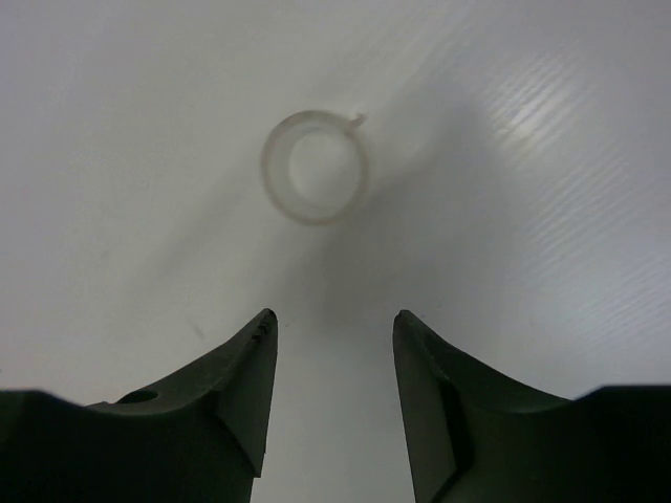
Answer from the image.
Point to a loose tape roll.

(314, 167)

